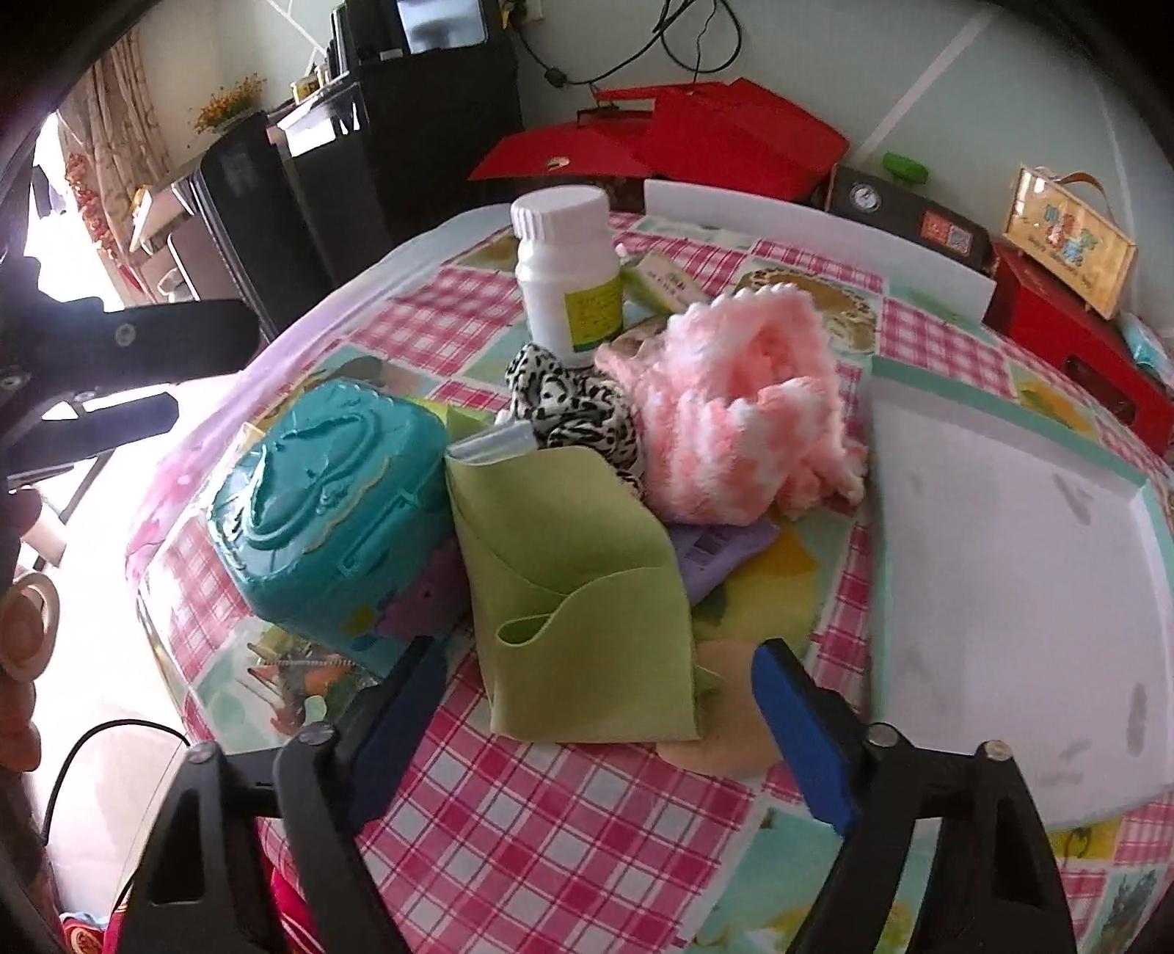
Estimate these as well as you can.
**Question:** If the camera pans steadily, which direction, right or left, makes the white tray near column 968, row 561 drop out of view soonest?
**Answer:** left

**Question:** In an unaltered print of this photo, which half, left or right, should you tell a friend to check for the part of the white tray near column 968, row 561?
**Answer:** right

